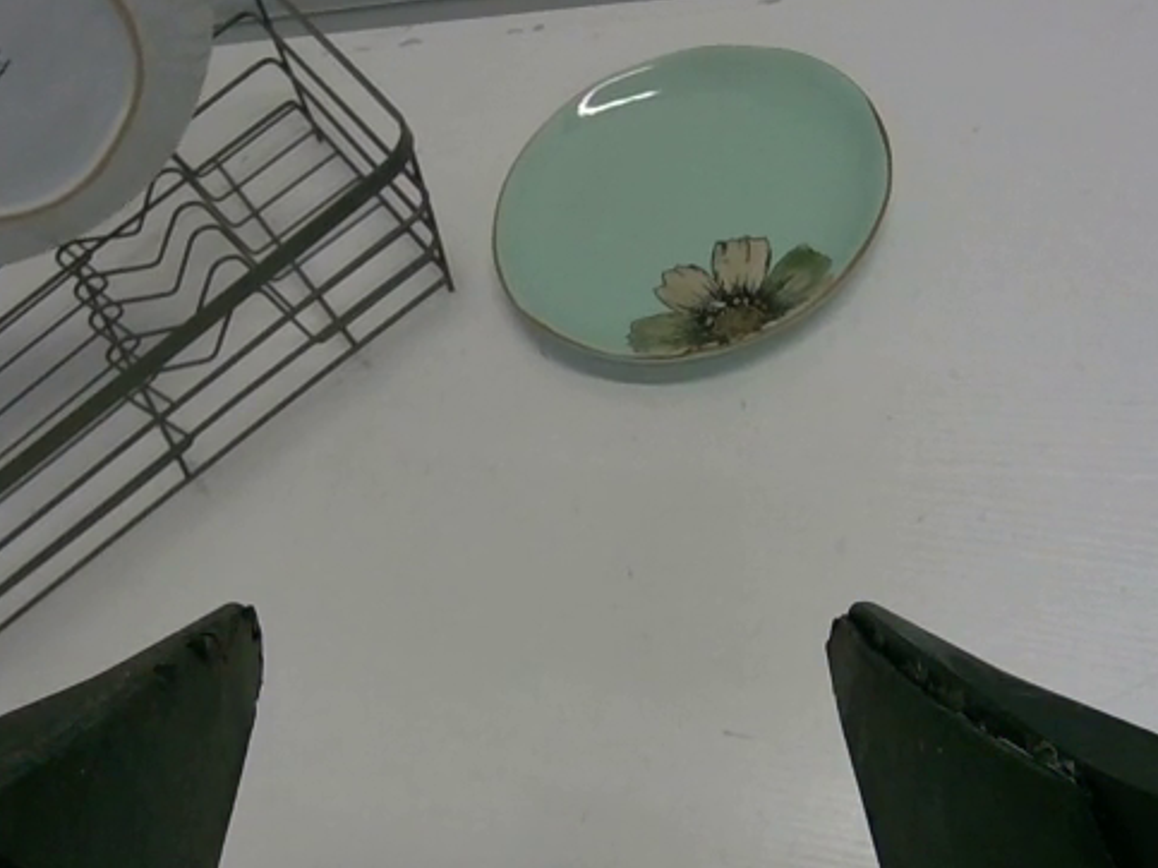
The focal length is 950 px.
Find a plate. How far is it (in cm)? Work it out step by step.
Position in the image: (696, 200)
Edges: (500, 269), (885, 141)
Apparent size = √((885 - 500)² + (269 - 141)²) = 406 px
True size ≈ 19.6 cm
Depth = focal length · true size / apparent size = 950 · 19.6 / 406 = 45.9 cm
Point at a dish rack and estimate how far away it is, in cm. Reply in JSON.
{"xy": [29, 404], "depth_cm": 55.6}
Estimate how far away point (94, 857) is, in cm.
9.5
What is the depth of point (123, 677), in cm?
10.8
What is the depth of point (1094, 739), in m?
0.088
